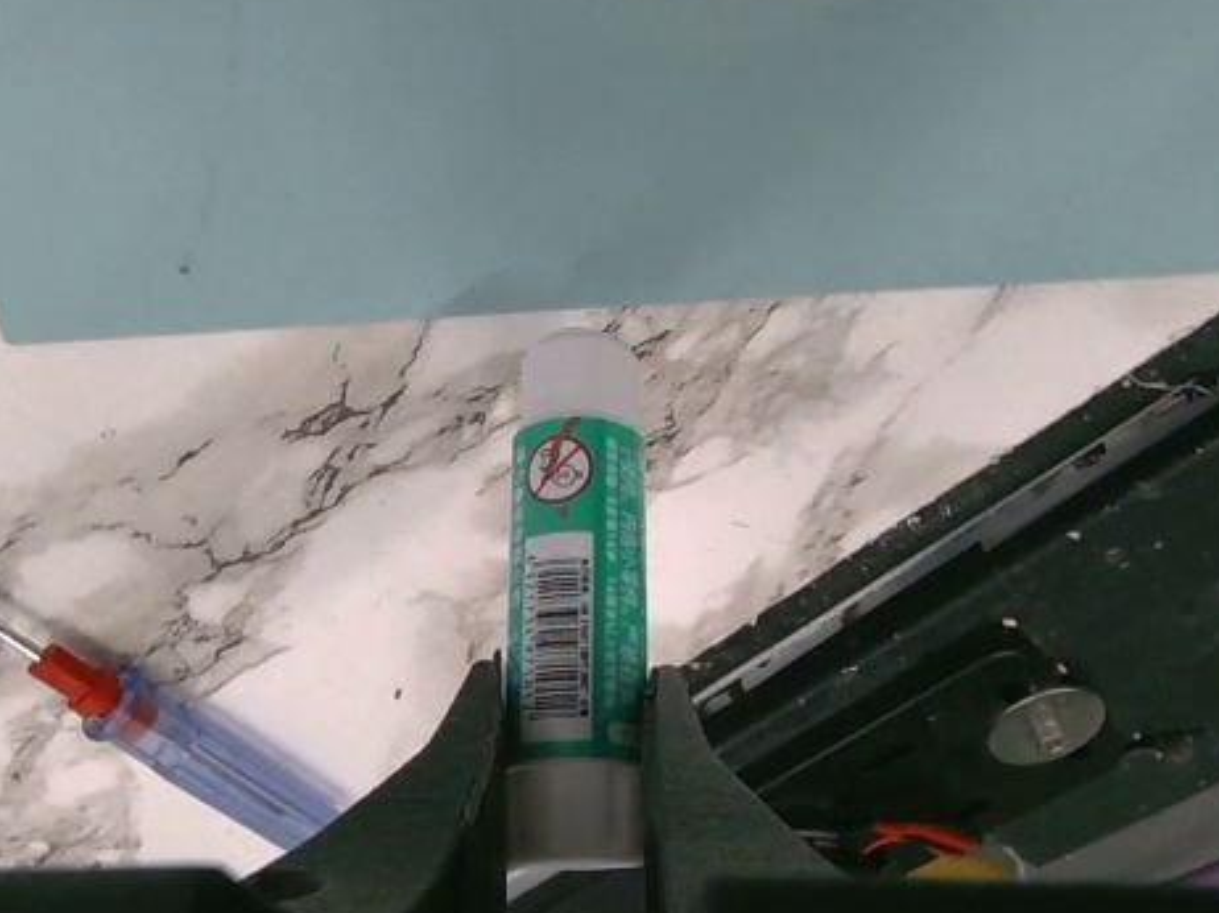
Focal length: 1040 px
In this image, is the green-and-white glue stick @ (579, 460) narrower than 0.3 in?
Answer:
no
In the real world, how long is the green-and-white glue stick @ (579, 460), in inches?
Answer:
Around 2.9 in long.
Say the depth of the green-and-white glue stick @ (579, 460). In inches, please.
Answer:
Close to 5.6 in.
